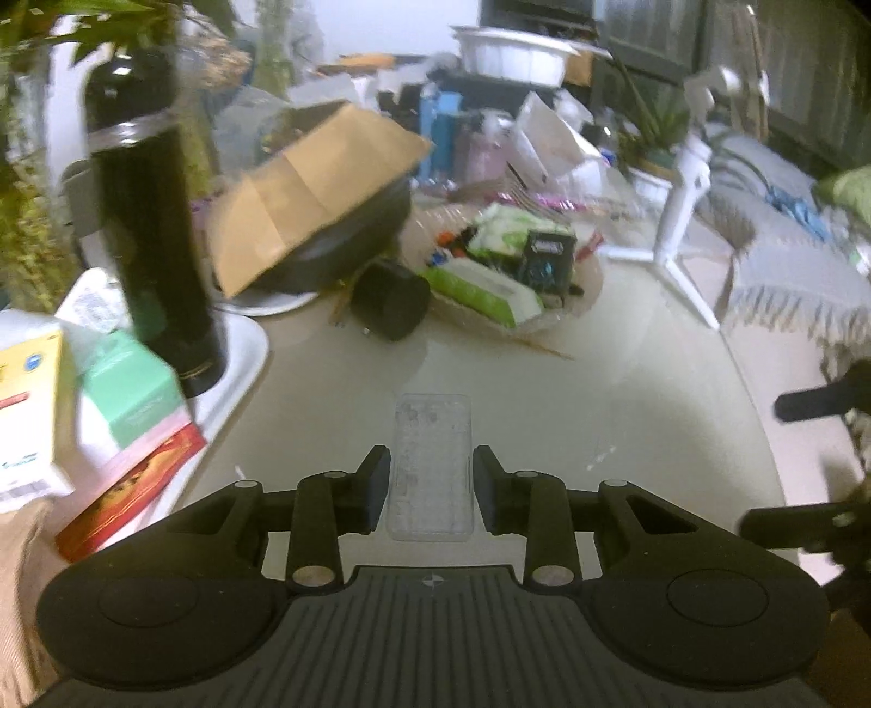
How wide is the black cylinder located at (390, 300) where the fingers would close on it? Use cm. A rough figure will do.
I'd say 6 cm.
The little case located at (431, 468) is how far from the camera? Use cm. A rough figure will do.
15 cm from the camera.
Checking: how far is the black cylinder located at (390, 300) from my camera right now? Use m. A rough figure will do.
Roughly 0.30 m.
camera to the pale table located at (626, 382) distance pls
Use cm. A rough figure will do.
32 cm or so.
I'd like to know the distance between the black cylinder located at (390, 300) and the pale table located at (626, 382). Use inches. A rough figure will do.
Around 8 in, point to point.
